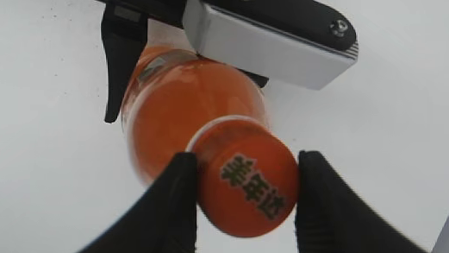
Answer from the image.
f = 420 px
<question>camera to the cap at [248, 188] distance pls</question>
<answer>0.108 m</answer>
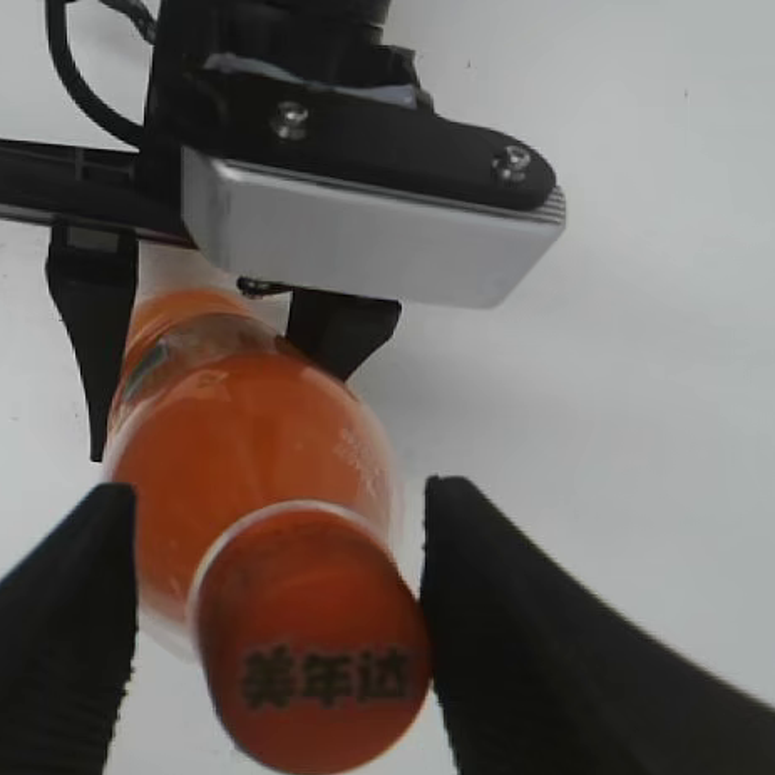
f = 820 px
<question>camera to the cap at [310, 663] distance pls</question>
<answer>0.104 m</answer>
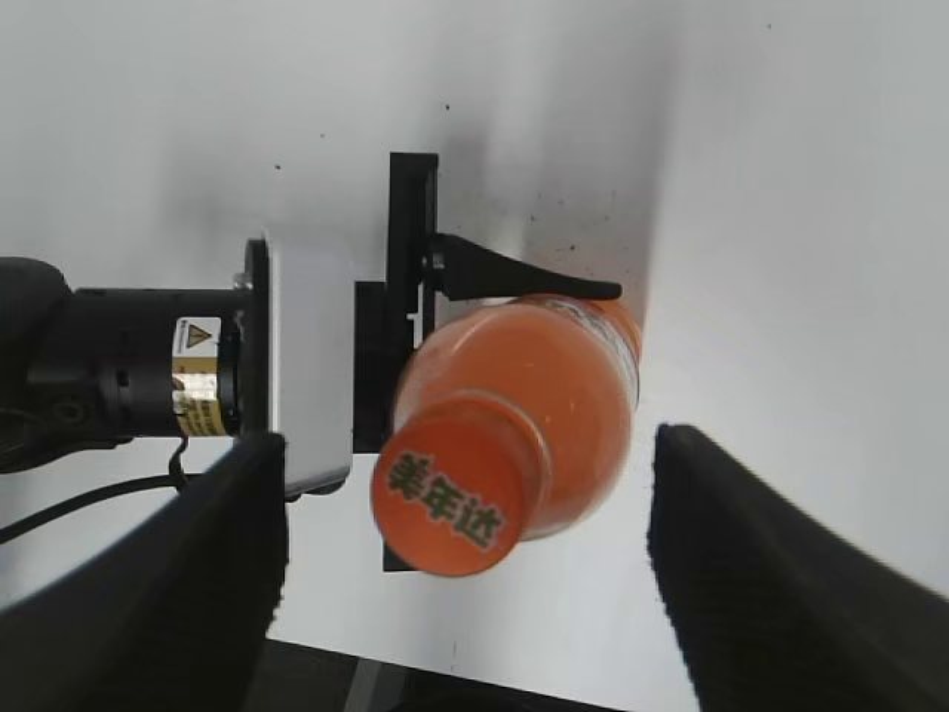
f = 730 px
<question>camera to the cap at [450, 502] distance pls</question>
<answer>0.125 m</answer>
